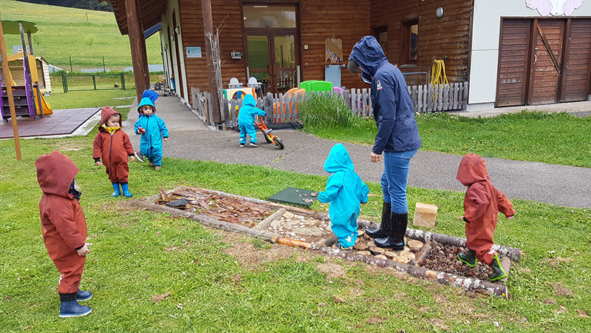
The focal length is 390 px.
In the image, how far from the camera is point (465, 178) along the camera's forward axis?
3213 millimetres

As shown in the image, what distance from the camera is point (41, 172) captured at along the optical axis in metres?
2.83

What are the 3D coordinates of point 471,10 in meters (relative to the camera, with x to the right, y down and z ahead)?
(5.45, -4.81, 12.18)

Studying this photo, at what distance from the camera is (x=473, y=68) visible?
41.6 feet

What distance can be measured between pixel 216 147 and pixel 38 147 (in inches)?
155

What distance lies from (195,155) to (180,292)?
5.29 meters

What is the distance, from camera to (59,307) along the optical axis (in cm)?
303

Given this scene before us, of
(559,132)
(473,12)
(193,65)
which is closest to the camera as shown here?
(559,132)

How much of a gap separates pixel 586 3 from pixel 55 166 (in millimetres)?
16451

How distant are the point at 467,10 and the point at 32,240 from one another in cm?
1281

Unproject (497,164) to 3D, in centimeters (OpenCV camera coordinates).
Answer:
(361, -3, 704)

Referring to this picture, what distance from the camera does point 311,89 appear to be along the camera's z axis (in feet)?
37.2

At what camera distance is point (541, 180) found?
6090 mm

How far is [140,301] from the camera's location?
3.07 meters

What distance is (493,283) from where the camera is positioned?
3.14 meters

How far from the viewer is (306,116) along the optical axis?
35.1 feet

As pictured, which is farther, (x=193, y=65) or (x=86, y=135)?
(x=193, y=65)

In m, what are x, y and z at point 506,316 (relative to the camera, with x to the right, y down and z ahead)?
(1.52, 1.08, 2.83)

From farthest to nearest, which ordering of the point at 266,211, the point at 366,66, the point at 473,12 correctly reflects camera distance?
the point at 473,12 → the point at 266,211 → the point at 366,66

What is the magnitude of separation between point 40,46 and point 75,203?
70768mm

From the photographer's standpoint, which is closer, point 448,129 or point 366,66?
point 366,66

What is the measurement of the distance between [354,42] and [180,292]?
51.2ft

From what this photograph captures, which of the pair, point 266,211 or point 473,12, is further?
point 473,12
